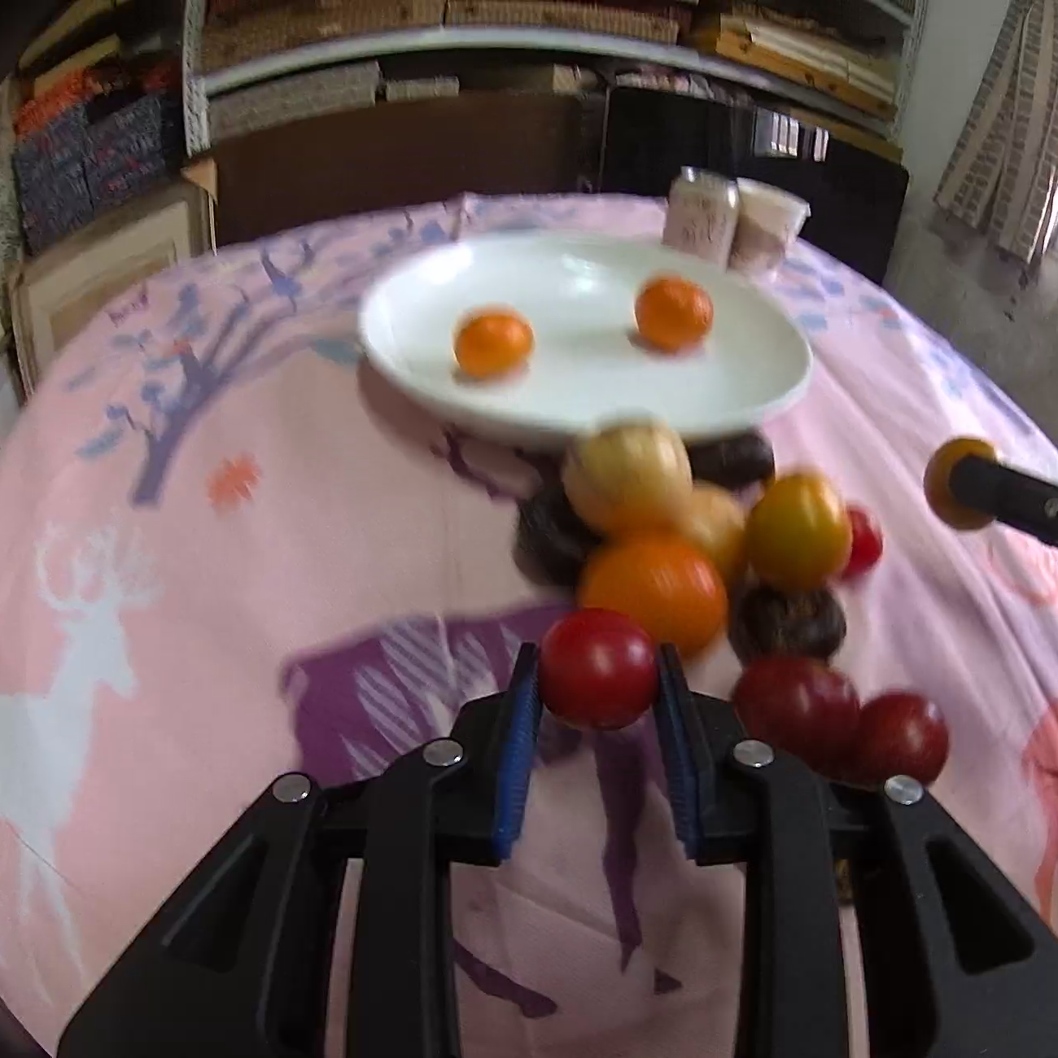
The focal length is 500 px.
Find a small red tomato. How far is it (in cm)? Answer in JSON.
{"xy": [596, 659], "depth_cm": 10.7}
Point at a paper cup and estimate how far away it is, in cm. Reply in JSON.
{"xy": [772, 215], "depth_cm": 36.4}
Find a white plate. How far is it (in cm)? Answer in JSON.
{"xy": [587, 376], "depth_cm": 25.5}
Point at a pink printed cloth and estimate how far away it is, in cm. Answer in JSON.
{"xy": [225, 567], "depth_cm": 16.1}
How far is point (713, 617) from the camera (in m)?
0.14
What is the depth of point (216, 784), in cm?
11.1
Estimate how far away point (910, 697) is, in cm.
12.9
